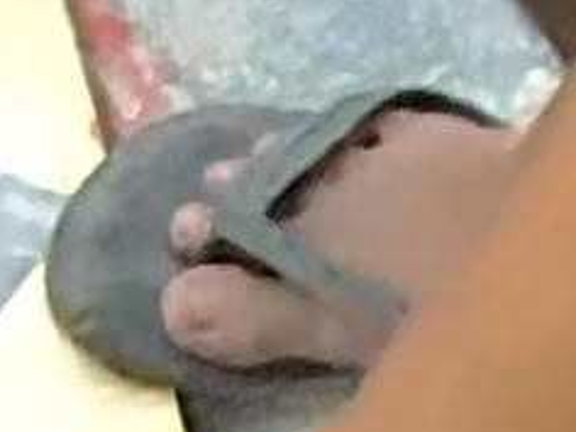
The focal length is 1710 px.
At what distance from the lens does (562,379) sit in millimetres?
297

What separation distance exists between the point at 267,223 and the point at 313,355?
48mm

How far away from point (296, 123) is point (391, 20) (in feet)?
0.33

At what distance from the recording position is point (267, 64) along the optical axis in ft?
2.32

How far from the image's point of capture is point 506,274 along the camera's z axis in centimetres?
30.4

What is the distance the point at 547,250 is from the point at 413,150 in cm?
32.6

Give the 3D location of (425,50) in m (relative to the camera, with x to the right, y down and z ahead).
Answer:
(0.057, -0.069, 0.709)

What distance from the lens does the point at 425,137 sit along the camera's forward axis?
627 mm

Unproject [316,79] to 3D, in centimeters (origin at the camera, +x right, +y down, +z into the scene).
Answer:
(1.2, -5.6, 70.3)

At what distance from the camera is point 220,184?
61.6 cm

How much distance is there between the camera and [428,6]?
72.4cm

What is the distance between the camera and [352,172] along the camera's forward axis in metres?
0.62

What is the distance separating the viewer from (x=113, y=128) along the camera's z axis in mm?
659

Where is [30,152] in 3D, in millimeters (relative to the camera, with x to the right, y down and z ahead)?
(-97, -24, 649)

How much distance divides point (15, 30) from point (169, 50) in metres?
0.07

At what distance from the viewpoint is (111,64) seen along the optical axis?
27.05 inches
